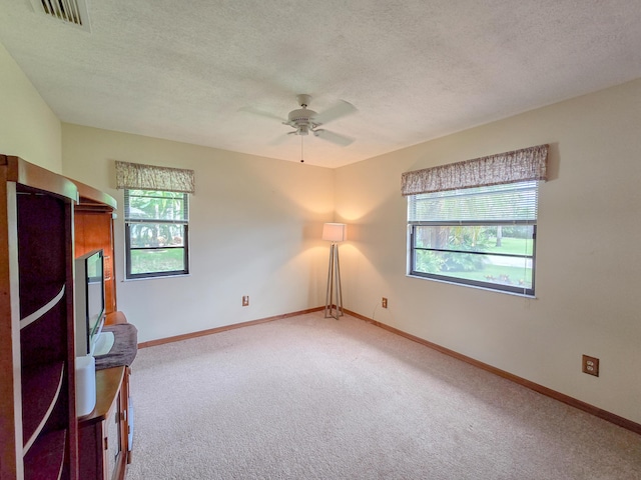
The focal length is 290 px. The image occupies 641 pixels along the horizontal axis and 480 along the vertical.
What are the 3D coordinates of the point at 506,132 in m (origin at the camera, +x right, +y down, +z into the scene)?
(1.67, -0.97, 2.61)

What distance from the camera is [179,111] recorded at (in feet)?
8.20

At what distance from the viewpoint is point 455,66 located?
1796mm

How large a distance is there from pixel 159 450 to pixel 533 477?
84.9 inches

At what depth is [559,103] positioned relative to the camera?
7.48ft

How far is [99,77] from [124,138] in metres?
1.25

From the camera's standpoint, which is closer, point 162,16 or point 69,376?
point 69,376

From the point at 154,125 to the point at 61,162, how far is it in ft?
3.04

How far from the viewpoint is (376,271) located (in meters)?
3.98

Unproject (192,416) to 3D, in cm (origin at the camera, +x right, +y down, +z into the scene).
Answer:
(-92, 127, 208)

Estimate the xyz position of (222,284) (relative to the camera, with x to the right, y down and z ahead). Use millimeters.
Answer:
(-1255, 573, 3719)

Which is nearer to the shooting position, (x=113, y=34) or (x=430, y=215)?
(x=113, y=34)

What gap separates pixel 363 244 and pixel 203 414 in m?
2.80

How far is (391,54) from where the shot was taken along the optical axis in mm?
1679

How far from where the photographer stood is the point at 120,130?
3.00m

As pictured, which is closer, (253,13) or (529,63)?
(253,13)

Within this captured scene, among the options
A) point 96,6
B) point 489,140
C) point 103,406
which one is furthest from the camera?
point 489,140

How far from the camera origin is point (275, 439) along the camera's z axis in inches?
73.4

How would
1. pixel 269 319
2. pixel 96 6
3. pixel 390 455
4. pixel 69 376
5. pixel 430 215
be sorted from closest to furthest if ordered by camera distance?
pixel 69 376, pixel 96 6, pixel 390 455, pixel 430 215, pixel 269 319

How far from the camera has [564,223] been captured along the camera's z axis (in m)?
2.28

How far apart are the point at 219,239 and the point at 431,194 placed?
103 inches

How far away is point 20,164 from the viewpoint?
540mm

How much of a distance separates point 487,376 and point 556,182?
1781mm
